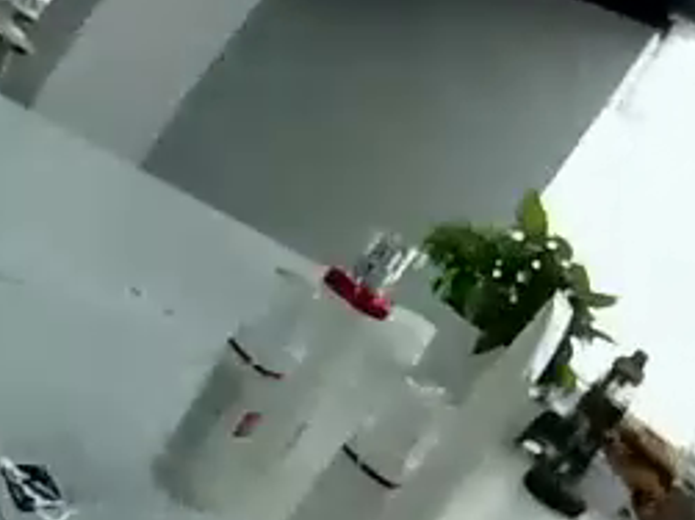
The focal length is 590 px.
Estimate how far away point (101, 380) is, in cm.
25.3
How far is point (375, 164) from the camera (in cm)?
288.1
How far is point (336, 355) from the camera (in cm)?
26.3
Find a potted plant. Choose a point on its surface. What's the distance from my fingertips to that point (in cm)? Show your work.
Where the fingertips would meet: at (374, 514), depth ≈ 12.4 cm
Potted plant: at (497, 275), depth ≈ 98.0 cm
Forward = object depth - fingertip depth = 98.0 - 12.4 = 85.6 cm
Right of the fingertips ≈ 19.0 cm
Down from the fingertips ≈ -7.3 cm
Distance = √(forward² + right² + down²) = √(85.6² + 19.0² + (-7.3)²) = 88.0 cm
